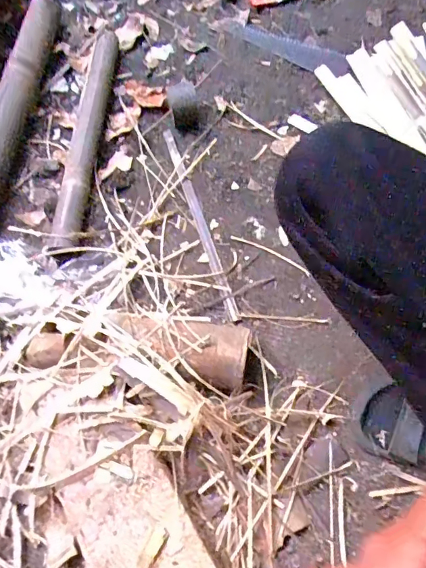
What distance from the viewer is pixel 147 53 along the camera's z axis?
93.5cm

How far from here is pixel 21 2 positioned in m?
1.033

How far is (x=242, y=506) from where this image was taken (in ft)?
1.792

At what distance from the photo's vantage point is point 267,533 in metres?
0.531

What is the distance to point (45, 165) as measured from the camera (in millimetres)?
817

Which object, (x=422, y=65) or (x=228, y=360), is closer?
(x=228, y=360)

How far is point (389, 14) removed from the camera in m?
0.937

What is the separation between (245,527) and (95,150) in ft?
2.102

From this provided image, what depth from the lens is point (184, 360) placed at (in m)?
0.564

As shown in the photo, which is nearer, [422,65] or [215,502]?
[215,502]

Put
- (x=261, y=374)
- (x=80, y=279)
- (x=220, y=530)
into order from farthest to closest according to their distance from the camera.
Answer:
(x=80, y=279) > (x=261, y=374) > (x=220, y=530)

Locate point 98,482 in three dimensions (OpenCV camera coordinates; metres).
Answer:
(-0.133, 0.230, 0.525)

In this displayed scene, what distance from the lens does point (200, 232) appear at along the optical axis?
2.392 ft

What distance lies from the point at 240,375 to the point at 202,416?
0.223 feet

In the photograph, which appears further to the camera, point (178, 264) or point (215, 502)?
point (178, 264)

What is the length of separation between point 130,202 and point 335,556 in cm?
58.7

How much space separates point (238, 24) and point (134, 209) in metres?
0.499

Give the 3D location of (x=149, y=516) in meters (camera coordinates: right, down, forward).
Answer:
(-0.071, 0.263, 0.511)

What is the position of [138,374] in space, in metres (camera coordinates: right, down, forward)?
(-0.091, 0.111, 0.554)

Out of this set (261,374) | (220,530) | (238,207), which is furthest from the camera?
(238,207)

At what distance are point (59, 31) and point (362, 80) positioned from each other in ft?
2.082

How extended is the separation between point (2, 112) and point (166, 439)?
662 mm

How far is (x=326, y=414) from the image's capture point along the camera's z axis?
1.936 ft
